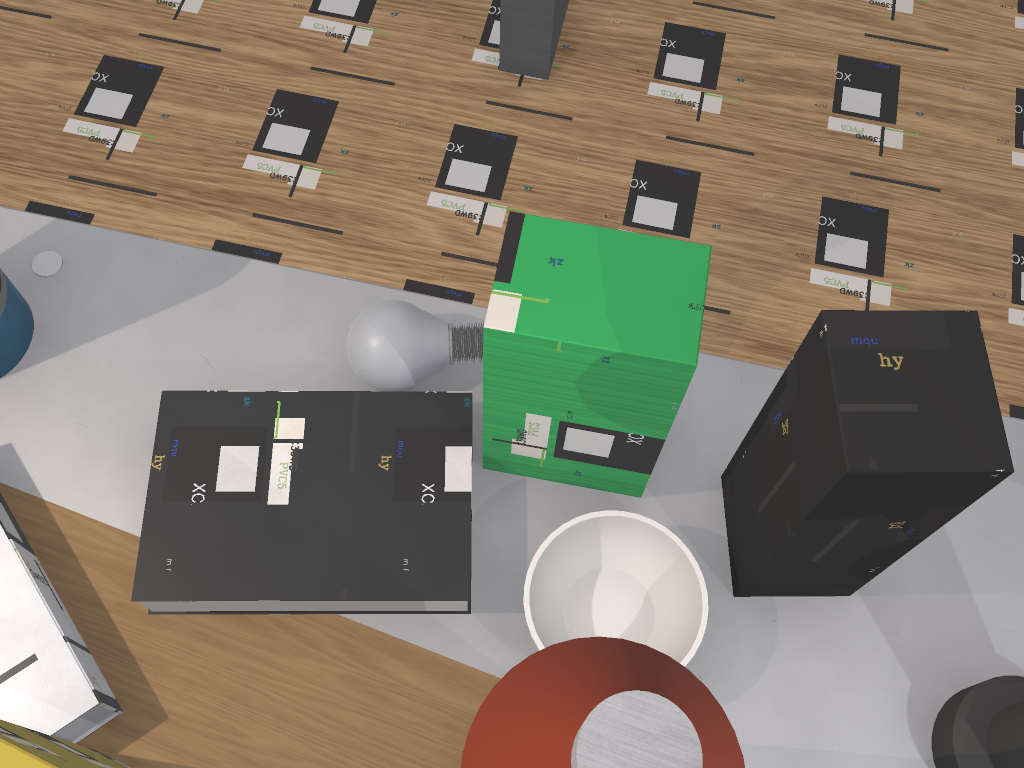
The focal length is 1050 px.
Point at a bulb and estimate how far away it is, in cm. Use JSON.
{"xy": [407, 345], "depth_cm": 58.5}
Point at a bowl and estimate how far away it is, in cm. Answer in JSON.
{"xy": [617, 585], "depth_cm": 57.7}
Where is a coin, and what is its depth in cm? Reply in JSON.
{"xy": [47, 264], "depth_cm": 65.6}
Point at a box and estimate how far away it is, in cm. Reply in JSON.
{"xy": [862, 451], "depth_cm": 40.3}
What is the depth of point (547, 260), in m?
0.466
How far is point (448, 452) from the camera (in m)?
0.578
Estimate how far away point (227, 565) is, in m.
0.548
